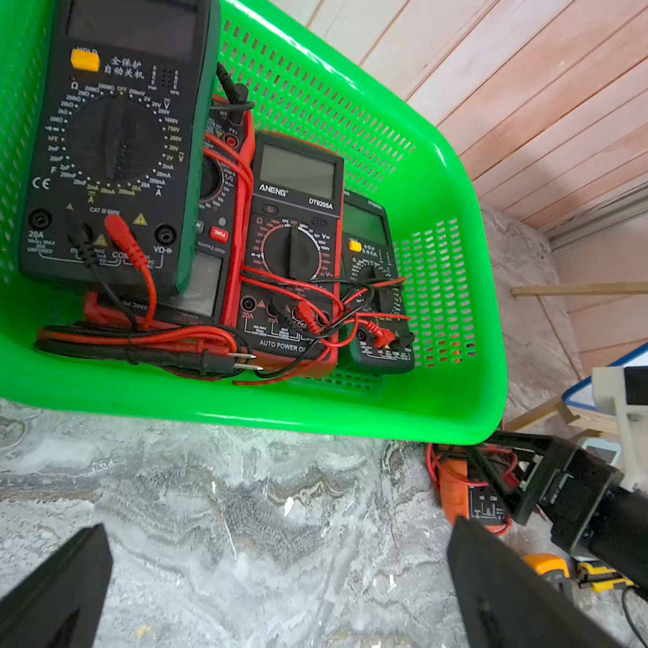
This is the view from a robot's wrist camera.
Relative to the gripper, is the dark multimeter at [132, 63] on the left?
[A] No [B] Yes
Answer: B
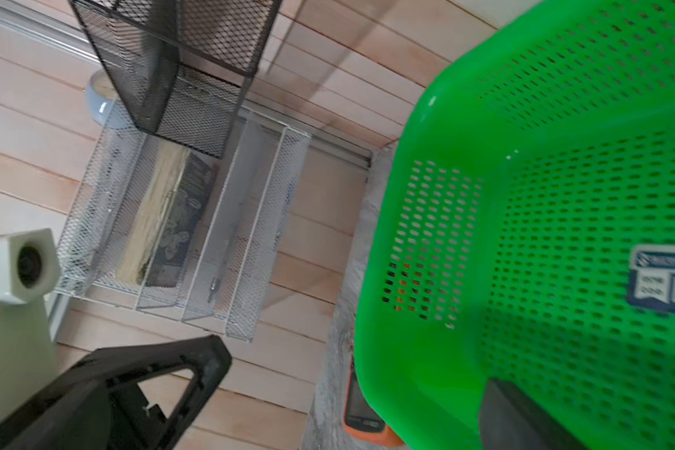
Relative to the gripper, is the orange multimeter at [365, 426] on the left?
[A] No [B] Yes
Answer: A
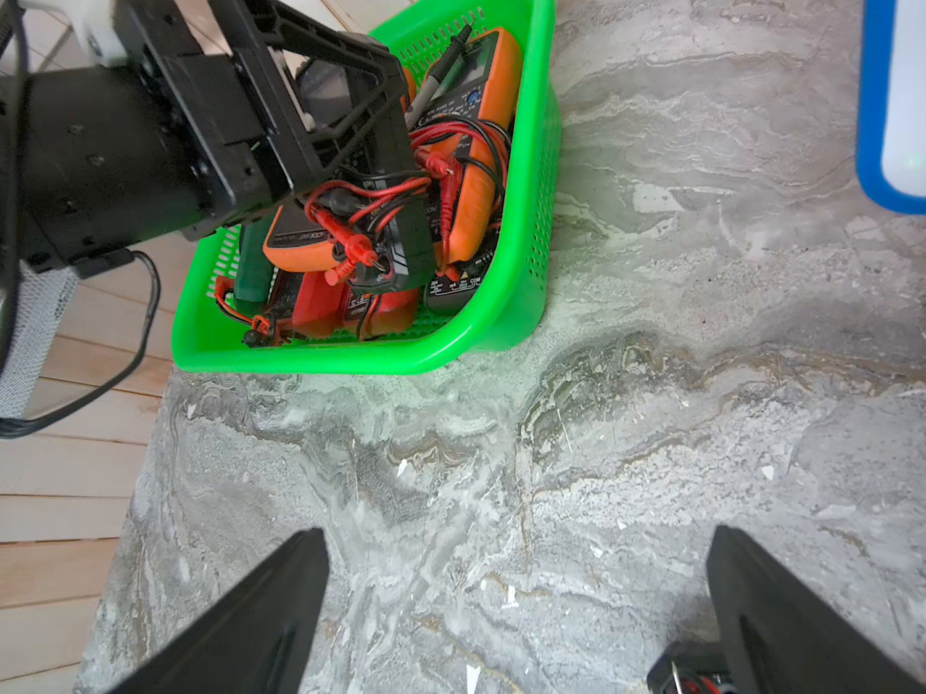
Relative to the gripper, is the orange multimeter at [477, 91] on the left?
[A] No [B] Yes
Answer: B
